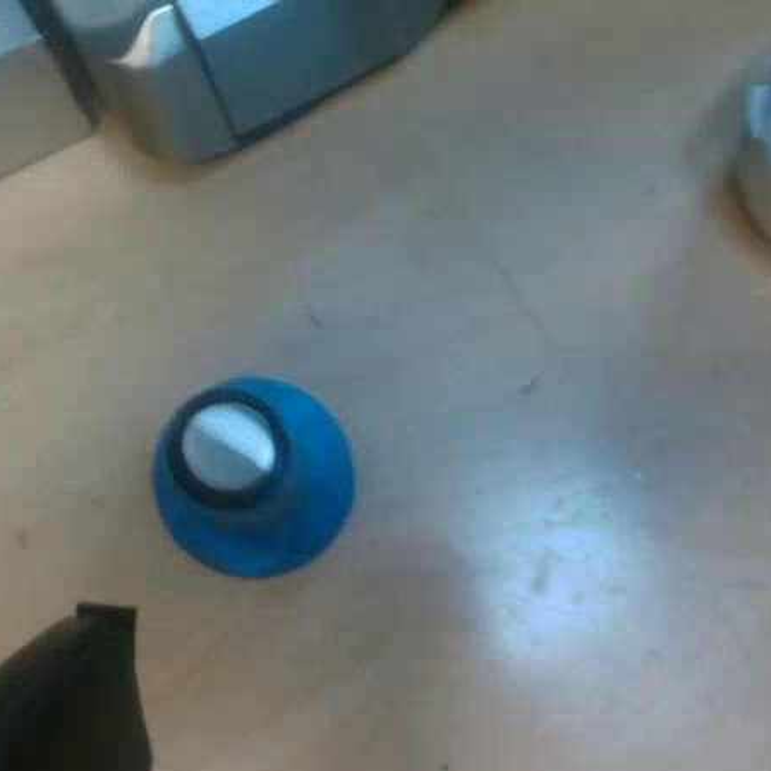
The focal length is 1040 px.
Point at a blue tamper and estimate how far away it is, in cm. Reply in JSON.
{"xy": [254, 479], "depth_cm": 20.5}
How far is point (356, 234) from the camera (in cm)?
28.6
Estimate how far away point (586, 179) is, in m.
0.297
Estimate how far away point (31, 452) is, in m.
0.268
